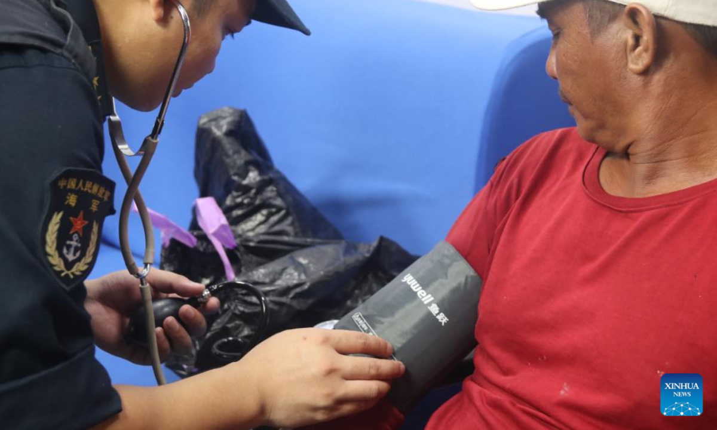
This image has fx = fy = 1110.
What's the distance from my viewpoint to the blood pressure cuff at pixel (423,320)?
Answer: ~116.9 centimeters.
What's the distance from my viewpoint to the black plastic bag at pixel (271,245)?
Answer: ~166.1 centimeters.
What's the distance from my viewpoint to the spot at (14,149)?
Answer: ~92.5 centimeters.
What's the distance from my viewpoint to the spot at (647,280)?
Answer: ~104.9 centimeters.
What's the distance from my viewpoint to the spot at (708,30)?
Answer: ~102.4 centimeters.
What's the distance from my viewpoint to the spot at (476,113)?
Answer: ~170.4 centimeters.
